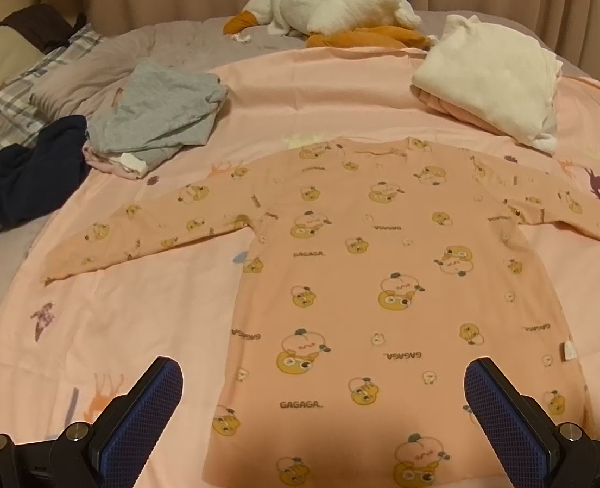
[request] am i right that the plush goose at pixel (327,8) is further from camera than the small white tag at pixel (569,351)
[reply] Yes
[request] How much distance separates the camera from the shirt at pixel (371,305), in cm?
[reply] 32.1 centimeters
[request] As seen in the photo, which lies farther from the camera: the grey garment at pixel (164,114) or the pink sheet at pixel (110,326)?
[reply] The grey garment
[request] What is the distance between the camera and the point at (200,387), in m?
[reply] 0.282 meters
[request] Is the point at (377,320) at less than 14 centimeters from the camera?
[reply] No
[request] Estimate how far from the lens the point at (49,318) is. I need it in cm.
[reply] 35.2 centimeters
